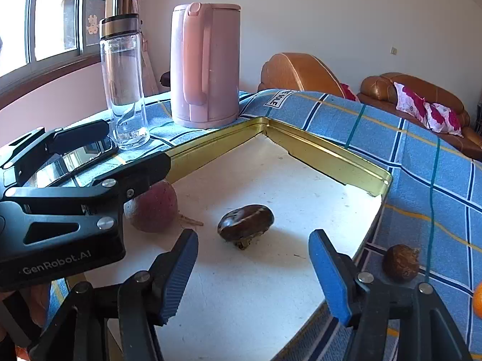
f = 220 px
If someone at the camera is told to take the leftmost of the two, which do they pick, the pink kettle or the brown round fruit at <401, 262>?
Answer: the pink kettle
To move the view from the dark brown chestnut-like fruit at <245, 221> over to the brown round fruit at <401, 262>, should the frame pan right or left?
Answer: right
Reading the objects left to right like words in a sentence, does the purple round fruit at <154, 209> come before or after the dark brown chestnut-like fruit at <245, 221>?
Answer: before
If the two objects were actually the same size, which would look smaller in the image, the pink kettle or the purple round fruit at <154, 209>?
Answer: the pink kettle
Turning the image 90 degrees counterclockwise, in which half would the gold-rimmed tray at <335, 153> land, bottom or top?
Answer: top
